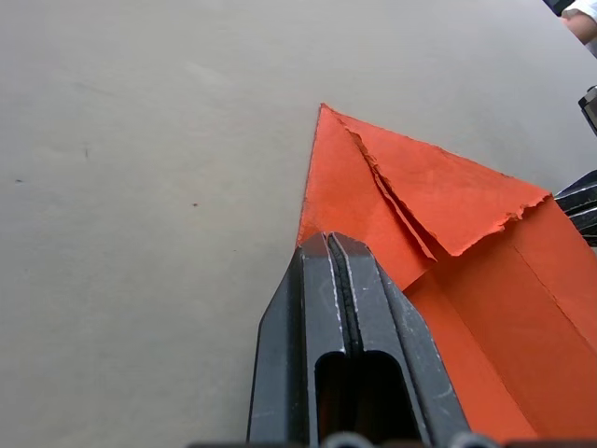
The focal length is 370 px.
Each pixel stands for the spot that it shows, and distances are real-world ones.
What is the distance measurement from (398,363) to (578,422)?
8.9cm

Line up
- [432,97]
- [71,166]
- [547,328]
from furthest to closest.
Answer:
[432,97] → [547,328] → [71,166]

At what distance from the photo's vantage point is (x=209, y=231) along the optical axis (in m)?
0.098

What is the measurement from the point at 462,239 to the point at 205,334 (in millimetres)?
83

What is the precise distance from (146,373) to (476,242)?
0.108m

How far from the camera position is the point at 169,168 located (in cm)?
10.2

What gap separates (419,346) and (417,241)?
5.6 centimetres

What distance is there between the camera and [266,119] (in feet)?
0.420

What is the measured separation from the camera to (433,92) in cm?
19.1

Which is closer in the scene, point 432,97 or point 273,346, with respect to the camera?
point 273,346

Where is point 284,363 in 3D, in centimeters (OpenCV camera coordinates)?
(-0.2, 2.3, 6.0)

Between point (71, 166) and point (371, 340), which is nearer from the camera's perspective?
point (371, 340)

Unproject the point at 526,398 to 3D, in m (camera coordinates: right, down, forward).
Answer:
(0.068, 0.052, 0.108)

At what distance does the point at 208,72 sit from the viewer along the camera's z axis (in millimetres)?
126

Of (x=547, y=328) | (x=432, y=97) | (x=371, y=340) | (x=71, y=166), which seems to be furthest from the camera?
(x=432, y=97)

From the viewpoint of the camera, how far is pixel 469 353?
0.111 m

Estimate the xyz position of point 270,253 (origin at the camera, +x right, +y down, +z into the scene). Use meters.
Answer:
(-0.008, 0.009, 0.104)

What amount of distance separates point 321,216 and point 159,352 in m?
0.055

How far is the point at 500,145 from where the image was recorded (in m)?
0.196

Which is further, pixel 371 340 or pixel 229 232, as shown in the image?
pixel 229 232

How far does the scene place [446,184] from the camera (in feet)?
0.435

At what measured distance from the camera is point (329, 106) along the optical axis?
0.146 meters

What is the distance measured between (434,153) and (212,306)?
0.357 ft
